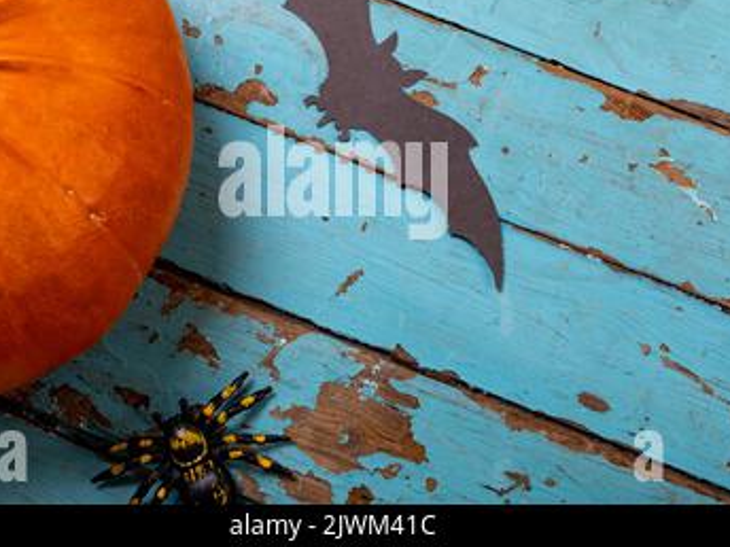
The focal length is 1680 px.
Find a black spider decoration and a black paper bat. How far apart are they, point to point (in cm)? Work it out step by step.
Black spider decoration: at (194, 452), depth ≈ 89.4 cm
Black paper bat: at (376, 77), depth ≈ 94.0 cm
Offset across the image ≈ 22.6 cm
Depth offset = 94.0 - 89.4 = 4.6 cm
Total distance = √(offset across the image² + depth offset²) = √(22.6² + 4.6²) = 23.1 cm
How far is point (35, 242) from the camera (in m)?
0.780
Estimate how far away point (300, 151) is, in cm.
93.5
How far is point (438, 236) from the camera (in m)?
0.934
